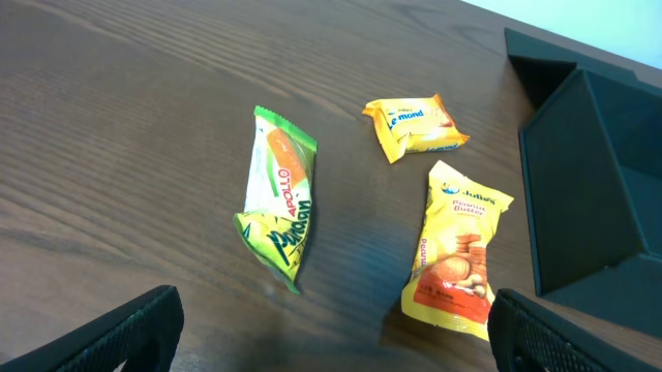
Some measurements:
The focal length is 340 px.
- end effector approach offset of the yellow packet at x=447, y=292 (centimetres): 8
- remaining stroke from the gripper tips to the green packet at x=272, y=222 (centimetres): 10
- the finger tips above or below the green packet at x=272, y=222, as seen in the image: below
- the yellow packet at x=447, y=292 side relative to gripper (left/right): right
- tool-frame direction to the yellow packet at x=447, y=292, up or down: down
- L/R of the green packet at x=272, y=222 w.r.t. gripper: left
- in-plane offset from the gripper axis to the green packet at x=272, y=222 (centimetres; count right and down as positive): -3, 3
